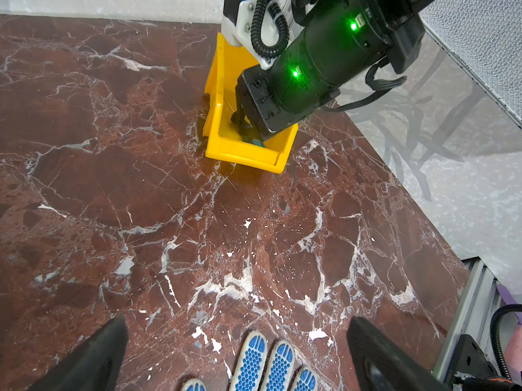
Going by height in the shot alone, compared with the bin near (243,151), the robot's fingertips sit lower.
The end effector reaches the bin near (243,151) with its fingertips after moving 0.009 metres right, 0.005 metres up and 0.241 metres forward.
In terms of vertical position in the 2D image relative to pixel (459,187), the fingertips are further down.
